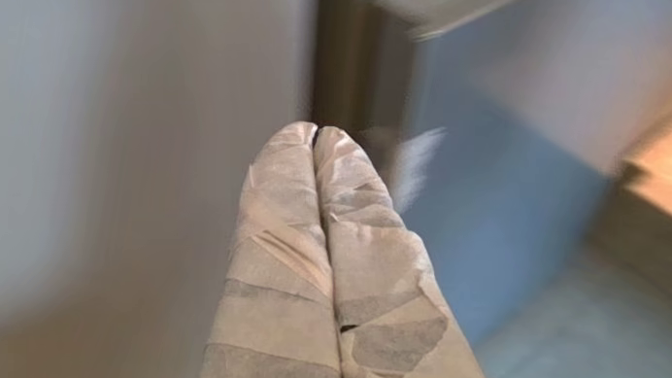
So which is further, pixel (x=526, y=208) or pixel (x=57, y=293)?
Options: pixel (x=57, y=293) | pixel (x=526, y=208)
pixel (x=526, y=208)

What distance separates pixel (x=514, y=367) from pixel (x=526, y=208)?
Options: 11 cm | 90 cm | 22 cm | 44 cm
44 cm

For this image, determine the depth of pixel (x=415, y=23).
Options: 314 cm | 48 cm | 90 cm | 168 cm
48 cm

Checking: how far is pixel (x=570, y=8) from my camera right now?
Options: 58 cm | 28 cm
58 cm

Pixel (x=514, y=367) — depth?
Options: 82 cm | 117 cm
117 cm

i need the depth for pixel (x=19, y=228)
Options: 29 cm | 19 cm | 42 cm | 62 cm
42 cm

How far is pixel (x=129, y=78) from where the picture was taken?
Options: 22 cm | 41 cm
41 cm

